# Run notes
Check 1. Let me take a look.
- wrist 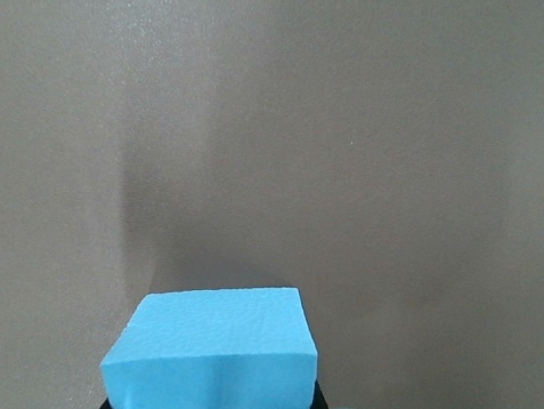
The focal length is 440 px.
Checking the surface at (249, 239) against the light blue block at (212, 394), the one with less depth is the light blue block at (212, 394).
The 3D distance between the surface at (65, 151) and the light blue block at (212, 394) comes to 4.2 inches.
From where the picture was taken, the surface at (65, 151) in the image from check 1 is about 6.5 inches away.
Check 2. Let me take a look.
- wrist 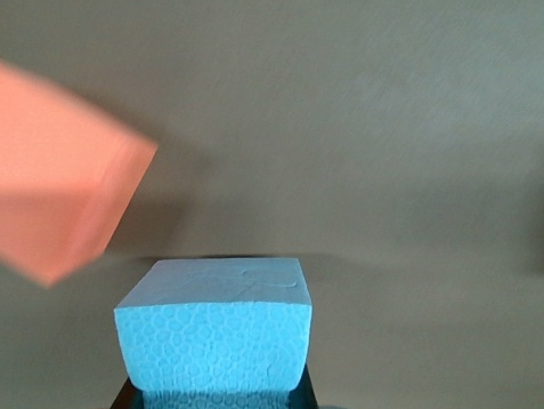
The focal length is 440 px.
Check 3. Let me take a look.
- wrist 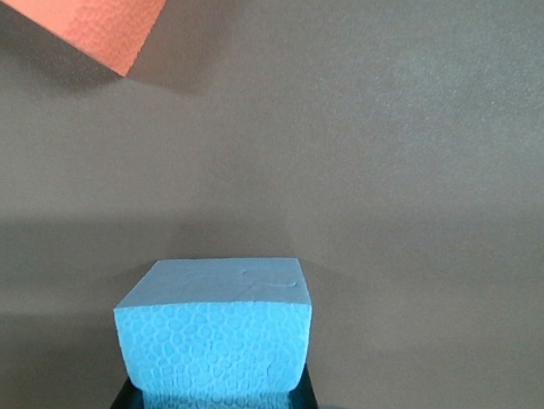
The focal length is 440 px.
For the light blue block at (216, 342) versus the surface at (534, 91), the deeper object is the surface at (534, 91).
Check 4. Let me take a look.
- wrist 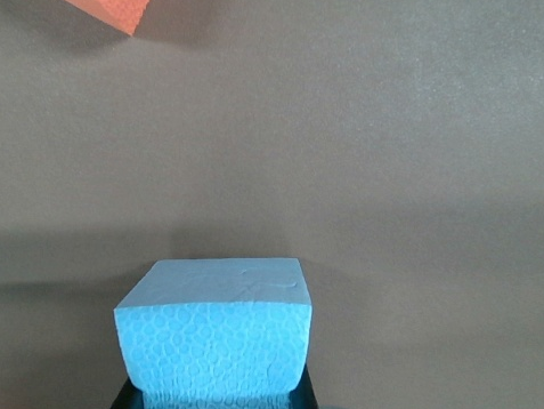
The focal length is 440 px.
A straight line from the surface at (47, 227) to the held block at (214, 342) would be 4.4 inches long.
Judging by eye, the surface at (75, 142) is 7.4 inches from the camera.
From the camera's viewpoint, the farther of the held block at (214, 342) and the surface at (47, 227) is the surface at (47, 227).
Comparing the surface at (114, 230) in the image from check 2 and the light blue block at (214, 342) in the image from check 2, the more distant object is the surface at (114, 230) in the image from check 2.
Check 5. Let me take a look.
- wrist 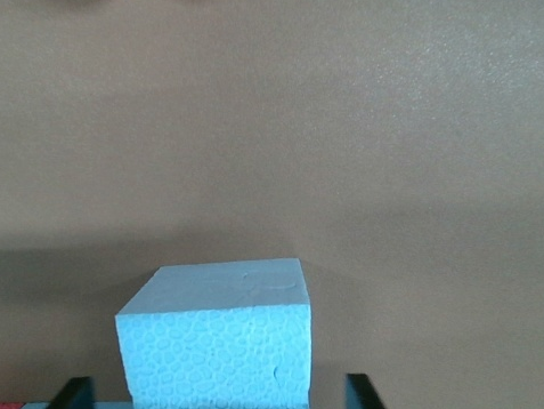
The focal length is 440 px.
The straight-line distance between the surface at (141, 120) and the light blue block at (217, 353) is 4.1 inches.
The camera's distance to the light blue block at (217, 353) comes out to 4.9 inches.
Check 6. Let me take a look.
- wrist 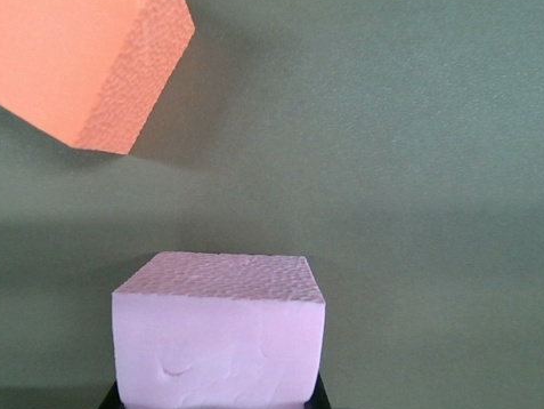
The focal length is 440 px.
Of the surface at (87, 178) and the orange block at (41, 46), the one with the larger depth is the surface at (87, 178).
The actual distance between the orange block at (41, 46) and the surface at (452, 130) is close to 6.1 inches.
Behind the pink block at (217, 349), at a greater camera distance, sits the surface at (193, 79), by 2.4 inches.
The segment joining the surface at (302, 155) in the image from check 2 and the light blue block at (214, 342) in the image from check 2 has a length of 4.4 inches.
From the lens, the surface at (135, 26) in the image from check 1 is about 6.4 inches away.
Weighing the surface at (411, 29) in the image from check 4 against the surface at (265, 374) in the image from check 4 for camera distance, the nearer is the surface at (265, 374) in the image from check 4.
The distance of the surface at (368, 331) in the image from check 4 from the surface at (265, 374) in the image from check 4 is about 3.3 inches.
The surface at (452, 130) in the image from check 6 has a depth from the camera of 7.4 inches.
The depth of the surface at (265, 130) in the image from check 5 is 7.2 inches.
